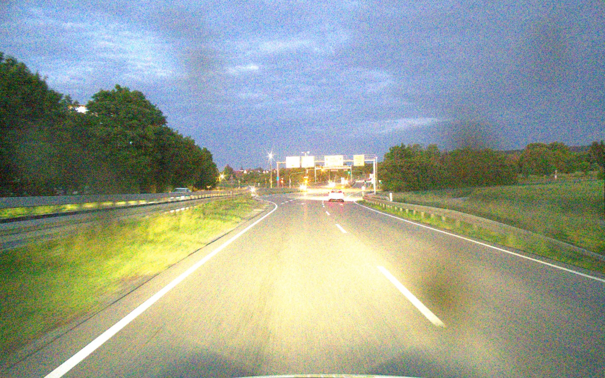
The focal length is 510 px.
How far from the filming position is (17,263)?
8.61m

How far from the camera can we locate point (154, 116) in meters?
64.7

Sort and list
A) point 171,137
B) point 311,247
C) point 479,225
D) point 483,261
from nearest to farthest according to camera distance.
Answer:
point 483,261 → point 311,247 → point 479,225 → point 171,137

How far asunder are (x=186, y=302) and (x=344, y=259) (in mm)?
4620

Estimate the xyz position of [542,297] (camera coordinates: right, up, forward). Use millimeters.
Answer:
(3256, -1470, 7048)

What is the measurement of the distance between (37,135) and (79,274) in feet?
142

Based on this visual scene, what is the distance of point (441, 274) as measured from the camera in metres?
8.88

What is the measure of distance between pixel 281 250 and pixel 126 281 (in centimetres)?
444

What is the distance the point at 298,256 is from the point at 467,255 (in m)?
3.77

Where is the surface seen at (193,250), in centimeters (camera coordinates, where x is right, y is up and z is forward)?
(-274, -149, 1221)

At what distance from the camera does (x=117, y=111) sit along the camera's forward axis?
184 feet

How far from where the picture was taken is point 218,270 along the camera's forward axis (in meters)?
9.42

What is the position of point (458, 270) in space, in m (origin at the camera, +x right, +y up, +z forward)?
(2.75, -1.47, 9.29)

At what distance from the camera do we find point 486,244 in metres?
13.5

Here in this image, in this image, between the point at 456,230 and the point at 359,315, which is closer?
the point at 359,315

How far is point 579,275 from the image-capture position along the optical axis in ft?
28.8

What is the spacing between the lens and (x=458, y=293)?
7.31m

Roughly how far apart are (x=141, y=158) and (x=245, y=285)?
52.4 metres

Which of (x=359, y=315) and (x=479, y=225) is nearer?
(x=359, y=315)

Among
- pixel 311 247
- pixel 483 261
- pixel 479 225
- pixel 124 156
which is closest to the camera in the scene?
pixel 483 261

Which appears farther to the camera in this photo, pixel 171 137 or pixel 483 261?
pixel 171 137

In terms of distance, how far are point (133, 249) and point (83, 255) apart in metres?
1.38

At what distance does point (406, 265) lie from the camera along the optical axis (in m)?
9.89
